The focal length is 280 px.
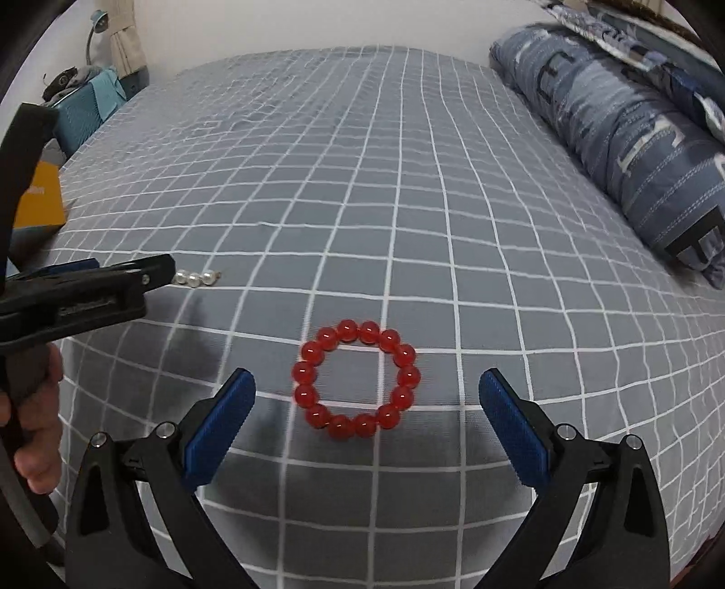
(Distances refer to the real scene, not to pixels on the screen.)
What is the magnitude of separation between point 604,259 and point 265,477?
0.369m

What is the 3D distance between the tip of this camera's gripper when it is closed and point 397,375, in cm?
3.6

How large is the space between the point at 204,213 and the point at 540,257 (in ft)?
1.108

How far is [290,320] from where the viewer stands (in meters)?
0.179

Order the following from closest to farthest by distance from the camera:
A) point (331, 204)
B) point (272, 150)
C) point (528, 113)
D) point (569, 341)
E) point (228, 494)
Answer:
point (228, 494) < point (569, 341) < point (331, 204) < point (272, 150) < point (528, 113)

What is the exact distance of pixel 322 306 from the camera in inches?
7.32

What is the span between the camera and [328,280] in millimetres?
199

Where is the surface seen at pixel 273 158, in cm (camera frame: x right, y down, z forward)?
(-12.5, -17.7, 31.6)

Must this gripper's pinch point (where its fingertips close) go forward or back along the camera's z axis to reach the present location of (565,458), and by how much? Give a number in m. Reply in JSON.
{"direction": "back", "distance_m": 0.077}

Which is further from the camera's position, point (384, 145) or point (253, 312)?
point (384, 145)

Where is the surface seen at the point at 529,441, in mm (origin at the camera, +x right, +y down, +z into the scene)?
(48, 45, 66)

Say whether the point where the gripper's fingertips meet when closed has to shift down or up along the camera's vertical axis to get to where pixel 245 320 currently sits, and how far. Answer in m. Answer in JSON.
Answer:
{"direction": "up", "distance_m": 0.019}

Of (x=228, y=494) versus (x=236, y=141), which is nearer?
(x=228, y=494)

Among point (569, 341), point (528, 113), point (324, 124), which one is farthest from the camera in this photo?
point (528, 113)

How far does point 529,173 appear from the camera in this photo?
34.4 cm

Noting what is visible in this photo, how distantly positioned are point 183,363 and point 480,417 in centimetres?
19.3

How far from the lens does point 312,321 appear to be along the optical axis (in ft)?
0.587

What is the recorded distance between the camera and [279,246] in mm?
218

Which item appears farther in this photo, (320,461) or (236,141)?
(236,141)

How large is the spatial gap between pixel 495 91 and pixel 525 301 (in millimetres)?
722

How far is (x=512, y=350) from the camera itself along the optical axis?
0.565 feet

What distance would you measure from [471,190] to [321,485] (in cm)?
31.4

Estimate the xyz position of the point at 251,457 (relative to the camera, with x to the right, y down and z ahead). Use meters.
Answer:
(-0.066, 0.091, 0.127)

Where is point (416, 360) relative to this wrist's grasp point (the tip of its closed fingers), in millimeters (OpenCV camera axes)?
(28, 4, 38)

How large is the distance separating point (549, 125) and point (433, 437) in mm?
740

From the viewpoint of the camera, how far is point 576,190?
0.341 m

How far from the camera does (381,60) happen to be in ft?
2.016
